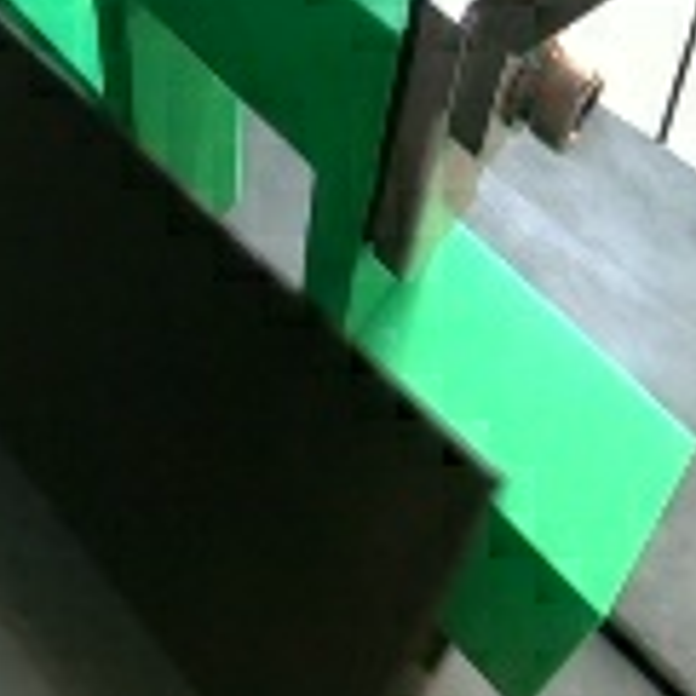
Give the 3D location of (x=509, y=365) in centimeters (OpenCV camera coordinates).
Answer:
(2.6, 0.2, 15.9)

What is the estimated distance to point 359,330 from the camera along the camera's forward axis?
155mm

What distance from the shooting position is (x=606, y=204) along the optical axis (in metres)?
0.45

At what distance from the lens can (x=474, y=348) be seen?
15.9 cm

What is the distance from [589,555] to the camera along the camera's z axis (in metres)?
0.15

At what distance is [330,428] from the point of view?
141mm

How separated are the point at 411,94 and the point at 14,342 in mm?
87

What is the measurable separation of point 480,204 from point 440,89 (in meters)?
0.33

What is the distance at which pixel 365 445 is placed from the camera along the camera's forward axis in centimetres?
13.9

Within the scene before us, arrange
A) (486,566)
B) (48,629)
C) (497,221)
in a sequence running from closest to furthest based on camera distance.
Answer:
(48,629) < (486,566) < (497,221)

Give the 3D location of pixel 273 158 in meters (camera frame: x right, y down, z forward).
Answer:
(-0.037, -0.070, 0.436)

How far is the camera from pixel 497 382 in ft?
0.52

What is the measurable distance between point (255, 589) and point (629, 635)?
9.51 inches

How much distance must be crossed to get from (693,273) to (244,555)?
1.119ft

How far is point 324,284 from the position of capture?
14.4 cm

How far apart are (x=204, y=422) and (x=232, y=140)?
0.222ft

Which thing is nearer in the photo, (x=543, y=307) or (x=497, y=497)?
(x=497, y=497)

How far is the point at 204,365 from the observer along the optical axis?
0.486 ft

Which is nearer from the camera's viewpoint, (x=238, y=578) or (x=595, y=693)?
(x=238, y=578)

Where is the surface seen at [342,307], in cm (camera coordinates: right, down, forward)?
(-0.1, -0.5, 14.4)

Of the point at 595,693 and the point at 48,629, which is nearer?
the point at 48,629

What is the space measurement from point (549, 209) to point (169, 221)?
317 mm

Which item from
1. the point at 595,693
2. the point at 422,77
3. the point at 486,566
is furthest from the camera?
the point at 595,693
